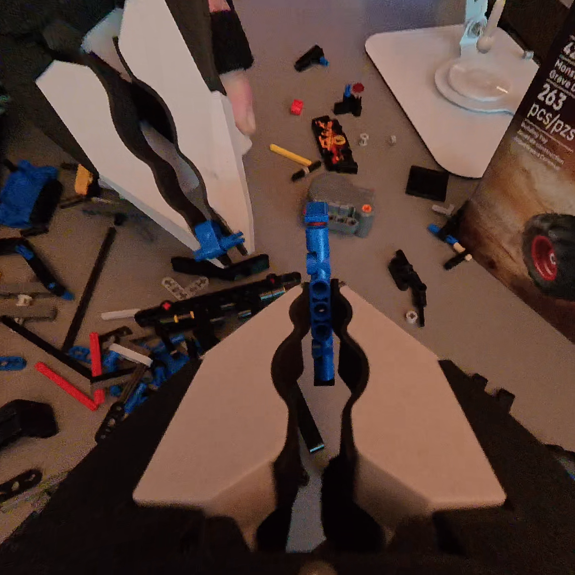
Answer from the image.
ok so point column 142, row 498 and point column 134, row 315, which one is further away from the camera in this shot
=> Point column 134, row 315
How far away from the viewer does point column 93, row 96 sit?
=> About 16.7 centimetres
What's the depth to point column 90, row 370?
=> About 22.5 centimetres
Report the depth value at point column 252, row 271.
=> About 25.9 centimetres
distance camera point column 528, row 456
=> About 6.4 centimetres
